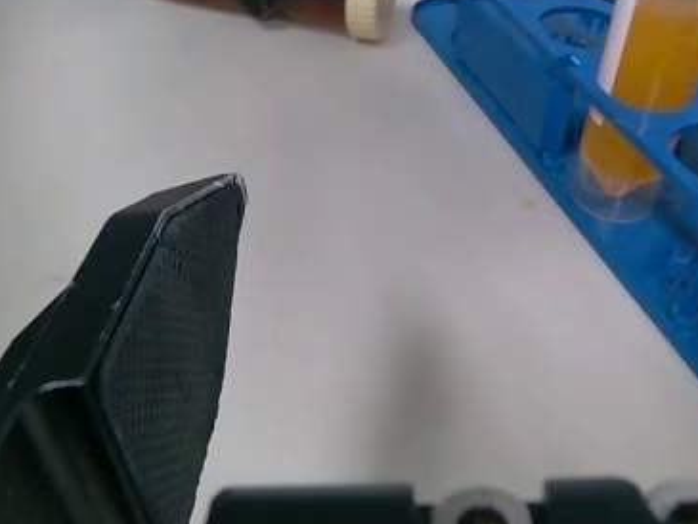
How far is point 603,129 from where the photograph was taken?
20.6 cm

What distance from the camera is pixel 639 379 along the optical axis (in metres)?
0.18

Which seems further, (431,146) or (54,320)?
(431,146)

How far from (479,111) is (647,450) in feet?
0.44

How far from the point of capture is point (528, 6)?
0.23 metres

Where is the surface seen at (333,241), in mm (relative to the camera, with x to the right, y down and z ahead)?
(-4, -6, 214)

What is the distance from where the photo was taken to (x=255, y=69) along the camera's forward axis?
27.3 centimetres

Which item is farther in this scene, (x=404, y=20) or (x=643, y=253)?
(x=404, y=20)

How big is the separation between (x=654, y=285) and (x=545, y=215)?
41mm

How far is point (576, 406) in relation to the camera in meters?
0.18

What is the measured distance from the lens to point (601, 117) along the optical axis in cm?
20.8

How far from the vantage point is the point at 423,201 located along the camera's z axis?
0.23 m

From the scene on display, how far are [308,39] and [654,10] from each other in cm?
14.9

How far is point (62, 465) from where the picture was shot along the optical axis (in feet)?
0.22

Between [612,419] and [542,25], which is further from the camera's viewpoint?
[542,25]

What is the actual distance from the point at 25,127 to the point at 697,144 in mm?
205

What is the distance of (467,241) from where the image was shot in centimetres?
21.7

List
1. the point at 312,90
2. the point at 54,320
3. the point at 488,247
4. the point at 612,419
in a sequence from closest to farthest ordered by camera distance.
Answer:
the point at 54,320, the point at 612,419, the point at 488,247, the point at 312,90

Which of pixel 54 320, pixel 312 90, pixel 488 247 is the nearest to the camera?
pixel 54 320

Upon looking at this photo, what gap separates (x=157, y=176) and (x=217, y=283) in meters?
0.14

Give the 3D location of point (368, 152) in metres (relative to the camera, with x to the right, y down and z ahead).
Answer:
(0.006, -0.036, 0.244)

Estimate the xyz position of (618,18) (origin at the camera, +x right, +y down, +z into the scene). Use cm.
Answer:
(7.0, -6.3, 18.6)
